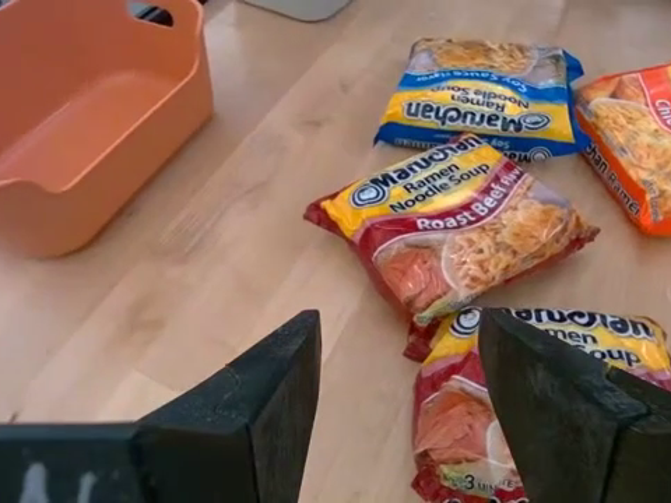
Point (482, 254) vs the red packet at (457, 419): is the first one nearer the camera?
no

